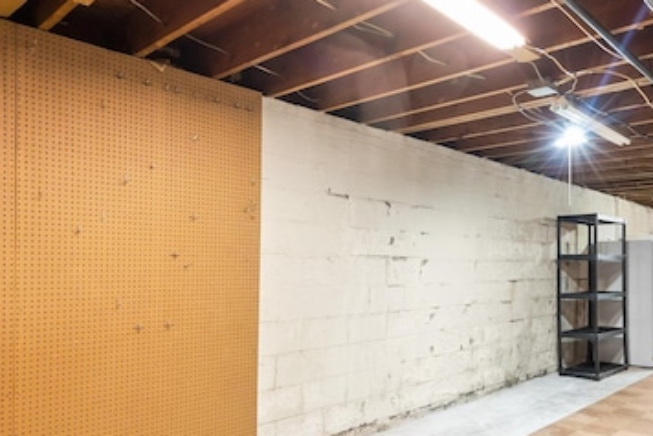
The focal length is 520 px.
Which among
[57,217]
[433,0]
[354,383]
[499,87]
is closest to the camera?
[433,0]

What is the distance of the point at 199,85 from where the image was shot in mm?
3138

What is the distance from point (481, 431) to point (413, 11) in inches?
122

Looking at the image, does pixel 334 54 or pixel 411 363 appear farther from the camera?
pixel 411 363

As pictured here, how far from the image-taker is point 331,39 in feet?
9.93

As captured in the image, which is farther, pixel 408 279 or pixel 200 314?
pixel 408 279

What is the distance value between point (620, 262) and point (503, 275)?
200 centimetres

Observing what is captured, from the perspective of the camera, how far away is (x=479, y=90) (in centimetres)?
335

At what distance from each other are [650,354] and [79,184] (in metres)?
6.65

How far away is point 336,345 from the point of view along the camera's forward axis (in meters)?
3.78

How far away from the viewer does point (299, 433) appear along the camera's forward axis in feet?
11.5

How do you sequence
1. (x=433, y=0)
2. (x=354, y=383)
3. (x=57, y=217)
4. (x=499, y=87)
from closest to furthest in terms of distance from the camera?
(x=433, y=0)
(x=57, y=217)
(x=499, y=87)
(x=354, y=383)

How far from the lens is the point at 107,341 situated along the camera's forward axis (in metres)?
2.71

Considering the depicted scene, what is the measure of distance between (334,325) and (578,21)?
247 centimetres

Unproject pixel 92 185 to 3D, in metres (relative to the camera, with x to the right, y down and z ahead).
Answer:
(-1.12, -0.15, 2.74)

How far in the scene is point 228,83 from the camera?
10.8 feet

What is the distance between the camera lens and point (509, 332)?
5471 mm

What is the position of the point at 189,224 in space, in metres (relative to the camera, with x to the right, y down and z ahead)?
(-0.74, 0.05, 3.04)

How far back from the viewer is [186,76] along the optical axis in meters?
3.09

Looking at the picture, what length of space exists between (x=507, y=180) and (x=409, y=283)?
6.49 feet

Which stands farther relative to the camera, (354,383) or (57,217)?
(354,383)

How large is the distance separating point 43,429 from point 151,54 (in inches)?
76.8

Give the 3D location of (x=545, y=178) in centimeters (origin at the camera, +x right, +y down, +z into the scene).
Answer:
(270, -48, 620)
